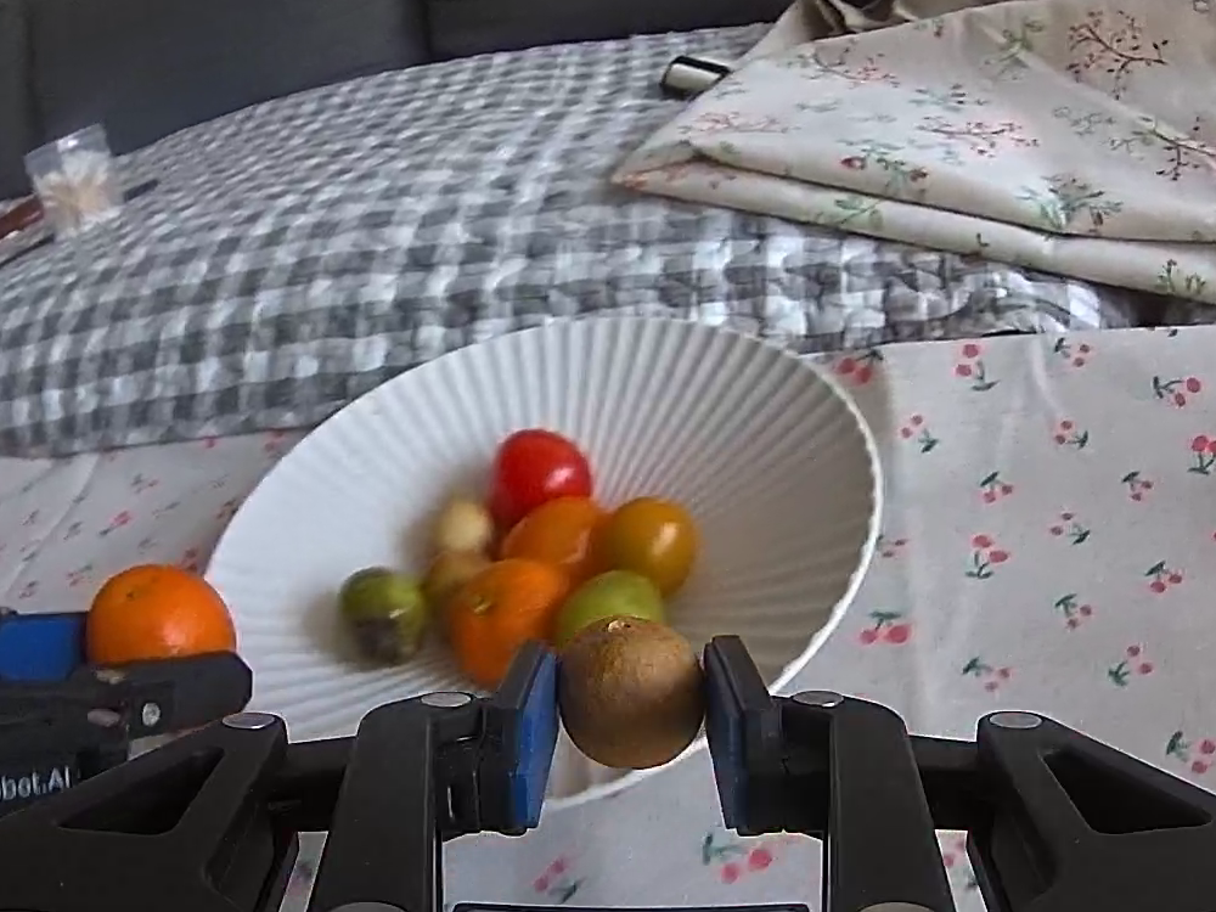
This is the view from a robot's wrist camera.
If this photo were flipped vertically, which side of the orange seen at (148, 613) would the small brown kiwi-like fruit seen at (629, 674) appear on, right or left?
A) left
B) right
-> B
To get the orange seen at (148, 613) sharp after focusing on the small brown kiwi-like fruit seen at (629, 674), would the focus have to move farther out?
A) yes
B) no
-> A
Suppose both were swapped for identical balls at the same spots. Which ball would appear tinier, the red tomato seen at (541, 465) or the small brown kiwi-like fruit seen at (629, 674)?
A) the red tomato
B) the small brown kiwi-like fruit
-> A
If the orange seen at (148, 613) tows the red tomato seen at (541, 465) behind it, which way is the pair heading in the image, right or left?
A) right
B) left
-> B
